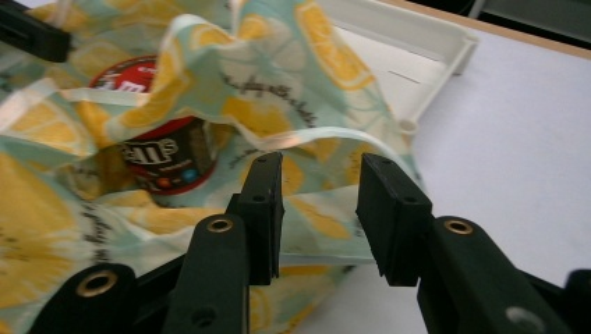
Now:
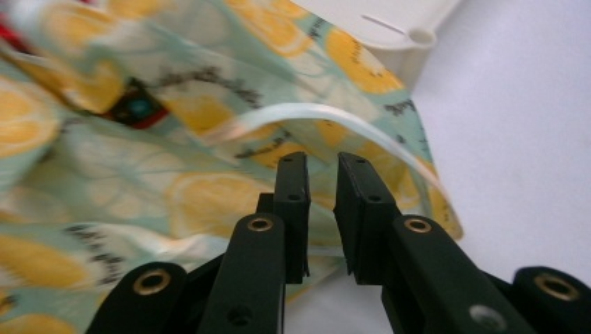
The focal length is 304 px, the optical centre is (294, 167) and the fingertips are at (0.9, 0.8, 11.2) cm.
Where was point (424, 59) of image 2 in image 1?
[410, 141]
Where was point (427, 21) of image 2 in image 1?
[411, 112]
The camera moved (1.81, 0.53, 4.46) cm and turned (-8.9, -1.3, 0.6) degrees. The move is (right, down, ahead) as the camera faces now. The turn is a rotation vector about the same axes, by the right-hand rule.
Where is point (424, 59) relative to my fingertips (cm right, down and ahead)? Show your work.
Match in image 1: (410, 141)
Lens distortion: small
Corrected for the turn = (410, 141) rotated by (8.9, 1.3, -0.6) degrees = (421, 91)
Disparity in y = 91 - 59 = 32 px
Pixels from centre = 91 - 167 = -76 px
Depth = (focal length · move down - pixels from centre · move ahead) / disparity = (304 · 0.53 - (-76) · 4.46) / 32 = (161.12 - (-338.96)) / 32 = 500.08 / 32 = 15.6 cm
Right of the camera ≈ 6.8 cm
Down from the camera ≈ -5.7 cm
From the fingertips = (right, down, depth) - fingertips = (6.8, -5.7, 15.6) - (0.9, 0.8, 11.2) = (5.9, -6.5, 4.4) cm
Between the fingers? no
